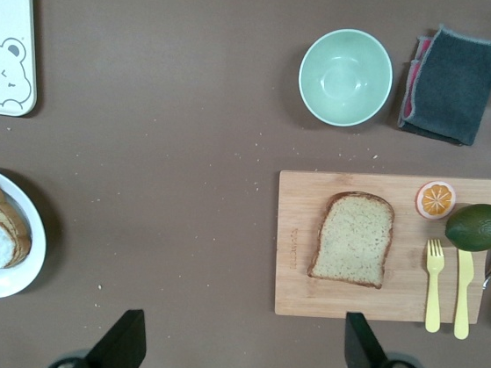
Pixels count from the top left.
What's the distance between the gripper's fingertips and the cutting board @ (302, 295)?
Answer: Estimated at 15.9 in.
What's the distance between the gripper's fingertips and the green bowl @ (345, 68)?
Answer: Estimated at 15.9 in.
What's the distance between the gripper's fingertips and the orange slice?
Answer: Estimated at 16.8 in.
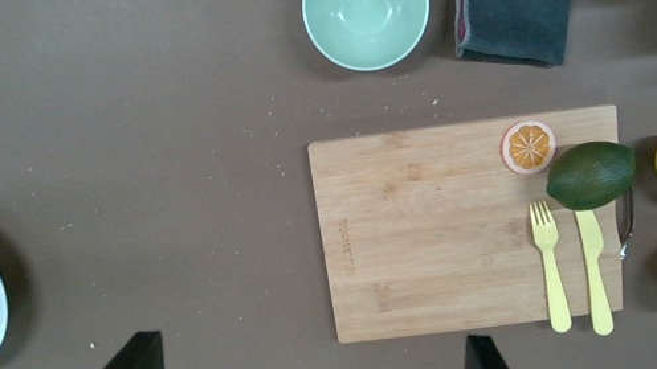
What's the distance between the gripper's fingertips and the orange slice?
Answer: Estimated at 16.9 in.
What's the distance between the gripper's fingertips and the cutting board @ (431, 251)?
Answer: Estimated at 16.5 in.
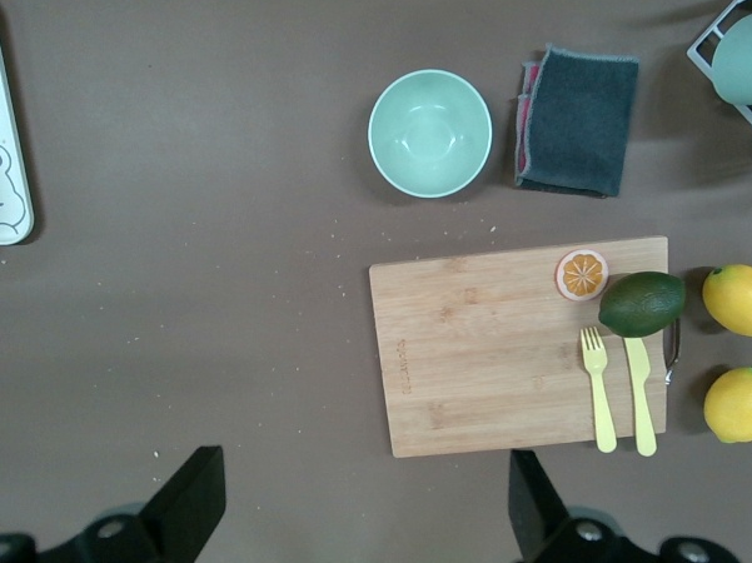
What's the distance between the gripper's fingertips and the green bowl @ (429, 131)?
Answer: Estimated at 16.1 in.
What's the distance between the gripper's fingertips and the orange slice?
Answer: Estimated at 16.7 in.
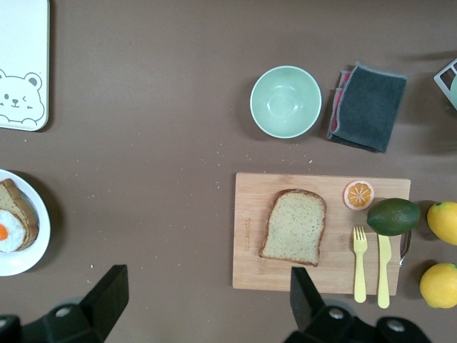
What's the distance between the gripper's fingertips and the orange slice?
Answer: Estimated at 17.2 in.
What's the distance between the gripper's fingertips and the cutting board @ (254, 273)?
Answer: Estimated at 16.6 in.
